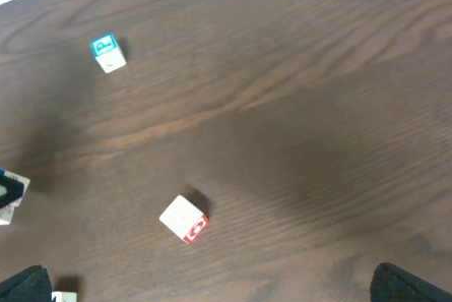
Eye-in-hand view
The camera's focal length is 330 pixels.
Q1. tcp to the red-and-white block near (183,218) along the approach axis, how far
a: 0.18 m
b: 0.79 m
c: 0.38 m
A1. a

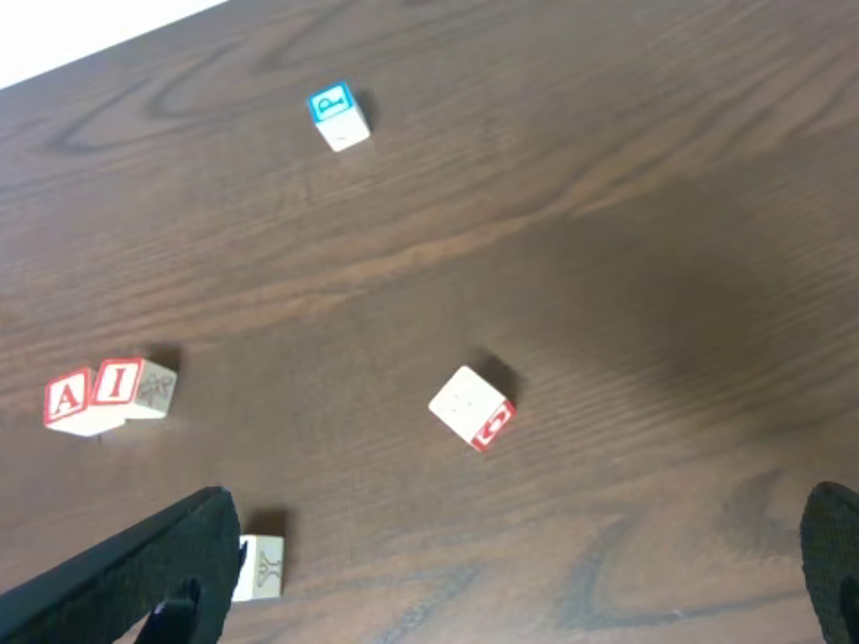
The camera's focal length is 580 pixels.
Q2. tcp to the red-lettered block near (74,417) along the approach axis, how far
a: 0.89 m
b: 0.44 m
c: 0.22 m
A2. c

